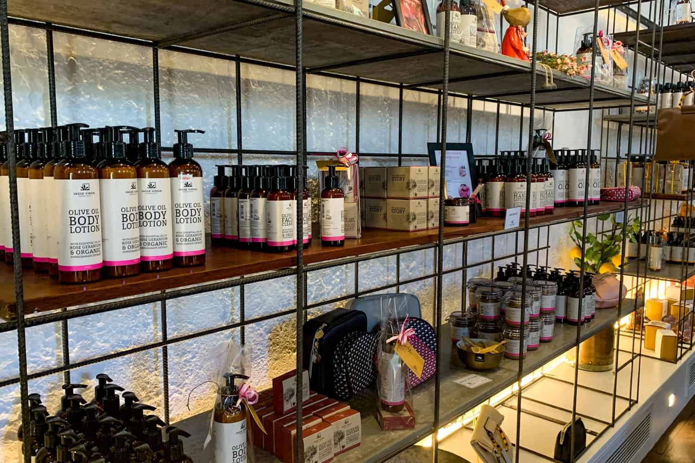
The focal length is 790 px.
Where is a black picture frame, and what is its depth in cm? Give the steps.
Location: (455, 167)
Edges: (446, 144), (468, 195)
Apparent size = √((468 - 446)² + (195 - 144)²) = 56 px
Physical size ≈ 13.6 cm
Depth = focal length · physical size / apparent size = 790 · 13.6 / 56 = 191.9 cm
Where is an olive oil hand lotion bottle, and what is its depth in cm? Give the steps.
Location: (78, 212)
Edges: (73, 123), (81, 282)
Apparent size = √((81 - 73)² + (282 - 123)²) = 159 px
Physical size ≈ 20.5 cm
Depth = focal length · physical size / apparent size = 790 · 20.5 / 159 = 101.9 cm
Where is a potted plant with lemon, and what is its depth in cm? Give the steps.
Location: (603, 246)
Edges: (574, 261), (640, 222)
Apparent size = √((640 - 574)² + (261 - 222)²) = 77 px
Physical size ≈ 26.8 cm
Depth = focal length · physical size / apparent size = 790 · 26.8 / 77 = 275.0 cm
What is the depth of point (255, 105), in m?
1.616
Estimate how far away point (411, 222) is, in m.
1.558
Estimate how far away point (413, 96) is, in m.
2.038
